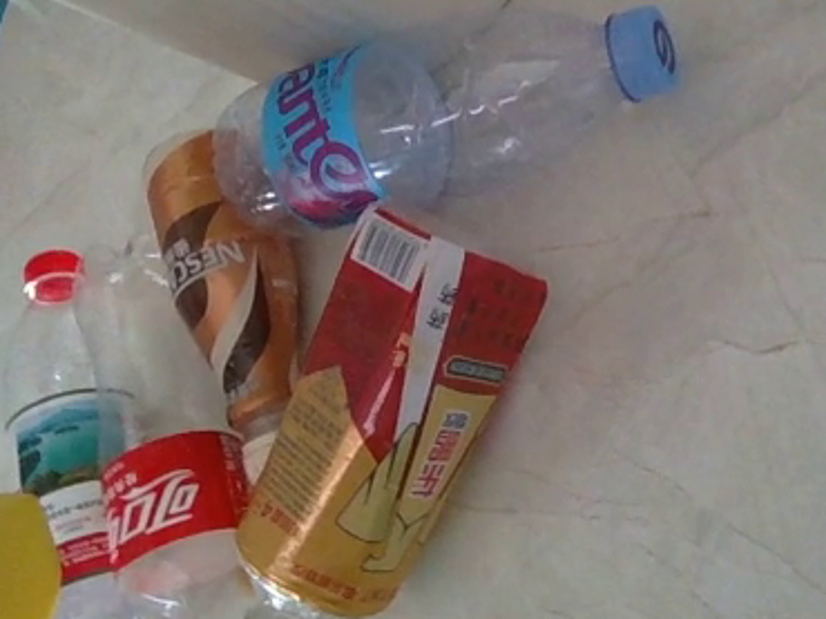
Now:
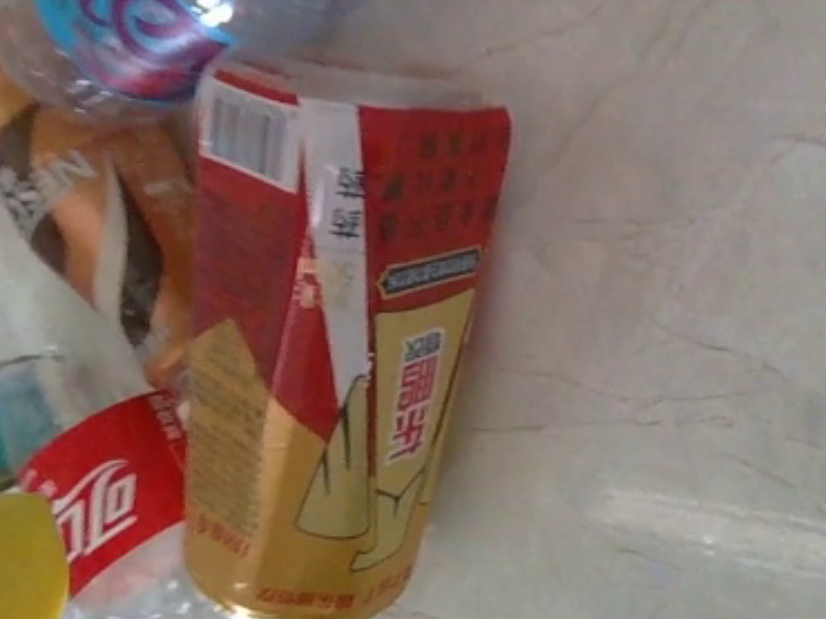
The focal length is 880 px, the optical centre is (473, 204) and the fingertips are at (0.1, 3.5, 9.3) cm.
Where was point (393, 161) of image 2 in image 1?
[476, 289]
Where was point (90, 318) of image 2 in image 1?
[197, 366]
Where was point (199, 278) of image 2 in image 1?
[318, 338]
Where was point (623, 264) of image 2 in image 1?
[599, 403]
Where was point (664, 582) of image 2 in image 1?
out of view
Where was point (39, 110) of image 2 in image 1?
[221, 206]
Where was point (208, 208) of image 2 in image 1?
[342, 294]
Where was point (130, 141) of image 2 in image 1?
[271, 246]
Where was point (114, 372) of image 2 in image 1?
[199, 410]
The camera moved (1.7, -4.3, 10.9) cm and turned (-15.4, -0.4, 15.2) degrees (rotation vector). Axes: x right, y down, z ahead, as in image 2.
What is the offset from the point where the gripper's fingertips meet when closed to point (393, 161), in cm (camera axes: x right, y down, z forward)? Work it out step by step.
Match in image 1: (476, 289)
Lens distortion: small
Corrected for the turn = (476, 289) rotated by (15.4, 0.4, -15.2) degrees = (473, 49)
Shift in y = 49 − 161 = -112 px
Pixels from centre = 49 − 204 = -155 px
Depth = (focal length × move down − pixels from centre × move ahead) / shift = (880 × (-4.3) − (-155) × 10.9) / (-112) = (-3784 − (-1689.5)) / (-112) = -2094.5 / (-112) = 18.7 cm
Right of the camera = (x − centre x) × depth / focal length = (393 − 473) × 18.7 / 880 = -1.7 cm
Down from the camera = (y − centre y) × depth / focal length = (161 − 204) × 18.7 / 880 = -0.9 cm
From the fingertips = (right, down, depth) − fingertips = (-1.7, -0.9, 18.7) − (0.1, 3.5, 9.3) = (-1.8, -4.4, 9.4) cm
Between the fingers? no
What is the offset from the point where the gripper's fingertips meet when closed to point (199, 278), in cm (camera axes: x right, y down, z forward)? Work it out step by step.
Match in image 1: (318, 338)
Lens distortion: small
Corrected for the turn = (318, 338) rotated by (15.4, 0.4, -15.2) degrees = (335, 138)
Shift in y = 138 − 278 = -140 px
Pixels from centre = 138 − 204 = -66 px
Depth = (focal length × move down − pixels from centre × move ahead) / shift = (880 × (-4.3) − (-66) × 10.9) / (-140) = (-3784 − (-719.4)) / (-140) = -3064.6 / (-140) = 21.9 cm
Right of the camera = (x − centre x) × depth / focal length = (199 − 473) × 21.9 / 880 = -6.8 cm
Down from the camera = (y − centre y) × depth / focal length = (278 − 204) × 21.9 / 880 = 1.8 cm
From the fingertips = (right, down, depth) − fingertips = (-6.8, 1.8, 21.9) − (0.1, 3.5, 9.3) = (-6.9, -1.7, 12.6) cm
Between the fingers? no
